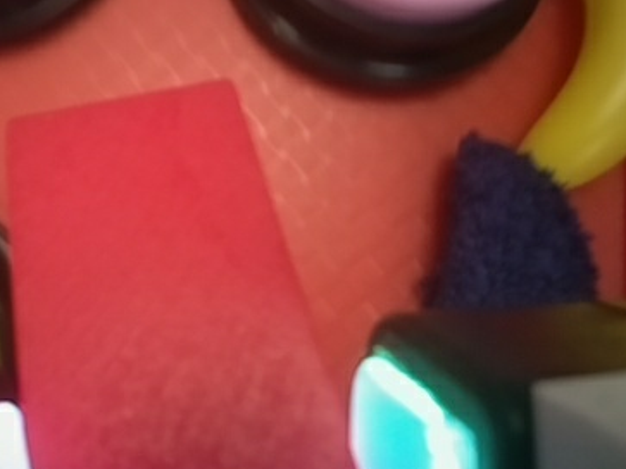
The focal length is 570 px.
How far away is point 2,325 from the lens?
11.3cm

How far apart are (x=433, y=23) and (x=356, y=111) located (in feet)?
0.103

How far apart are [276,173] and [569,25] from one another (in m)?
0.095

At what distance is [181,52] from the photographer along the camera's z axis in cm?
14.7

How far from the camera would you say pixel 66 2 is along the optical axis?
13.4 cm

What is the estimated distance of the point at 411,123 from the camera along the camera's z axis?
0.520ft

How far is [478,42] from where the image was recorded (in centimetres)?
14.7

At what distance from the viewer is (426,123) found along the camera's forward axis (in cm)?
15.9

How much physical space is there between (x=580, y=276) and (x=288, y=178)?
7.3cm

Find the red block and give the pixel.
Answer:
(161, 330)

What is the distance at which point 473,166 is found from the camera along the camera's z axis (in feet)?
0.487

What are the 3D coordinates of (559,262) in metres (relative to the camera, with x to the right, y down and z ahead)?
(0.058, 0.007, 0.145)

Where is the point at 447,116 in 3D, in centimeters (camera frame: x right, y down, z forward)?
(3.6, -3.2, 16.1)

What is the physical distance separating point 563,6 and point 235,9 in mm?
93

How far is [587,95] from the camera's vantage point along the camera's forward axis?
146 mm
